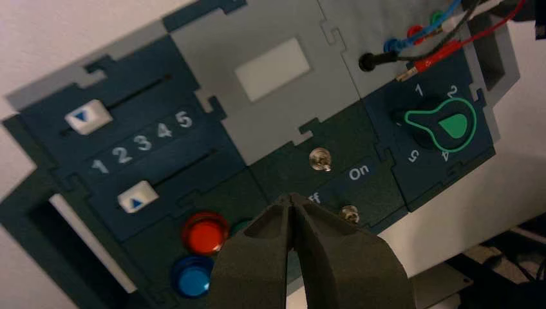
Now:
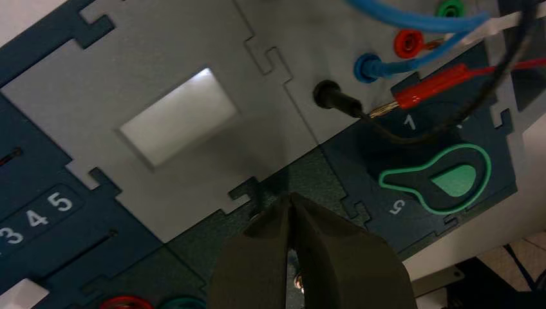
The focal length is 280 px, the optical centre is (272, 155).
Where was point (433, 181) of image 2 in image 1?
[440, 123]
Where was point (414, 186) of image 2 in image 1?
[428, 126]
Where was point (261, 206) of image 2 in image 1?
[320, 142]
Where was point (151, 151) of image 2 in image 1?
[251, 90]
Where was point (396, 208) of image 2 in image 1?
[413, 156]
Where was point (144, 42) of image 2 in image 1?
[261, 15]
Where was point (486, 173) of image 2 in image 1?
[473, 123]
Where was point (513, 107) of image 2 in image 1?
[484, 88]
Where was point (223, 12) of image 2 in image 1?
[309, 3]
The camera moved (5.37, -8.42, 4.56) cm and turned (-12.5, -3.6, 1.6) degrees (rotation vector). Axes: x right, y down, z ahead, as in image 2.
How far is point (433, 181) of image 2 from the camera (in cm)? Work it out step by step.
Same point in image 1: (440, 123)
Lens distortion: small
Without the rotation = (440, 123) rotated by (12.5, 3.6, -1.6) degrees = (473, 50)
Parallax in y = 50 - 181 = -131 px
Pixels from centre = 50 - 155 = -105 px
Depth = (focal length × move down - pixels from centre × move ahead) / parallax = (280 × (-8.42) - (-105) × 4.56) / (-131) = (-2357.6 - (-478.8)) / (-131) = -1878.8 / (-131) = 14.3 cm
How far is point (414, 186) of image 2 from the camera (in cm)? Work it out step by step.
Same point in image 1: (428, 126)
Lens distortion: small
Without the rotation = (428, 126) rotated by (12.5, 3.6, -1.6) degrees = (459, 54)
Parallax in y = 54 - 186 = -132 px
Pixels from centre = 54 - 155 = -101 px
Depth = (focal length × move down - pixels from centre × move ahead) / parallax = (280 × (-8.42) - (-101) × 4.56) / (-132) = (-2357.6 - (-460.56)) / (-132) = -1897.04 / (-132) = 14.4 cm
